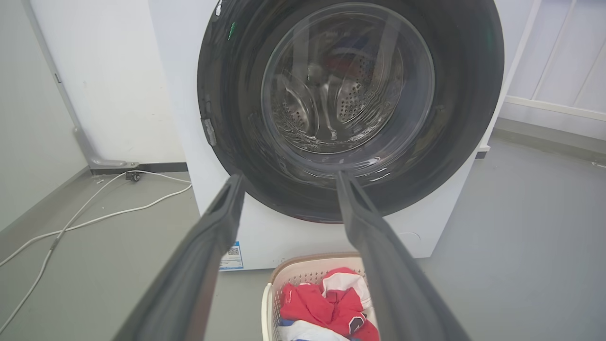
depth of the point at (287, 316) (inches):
17.6
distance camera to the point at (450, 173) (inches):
17.1
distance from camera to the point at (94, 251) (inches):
28.1
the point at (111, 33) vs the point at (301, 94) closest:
point at (301, 94)
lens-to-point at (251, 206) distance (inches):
20.3
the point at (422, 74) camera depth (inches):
16.3
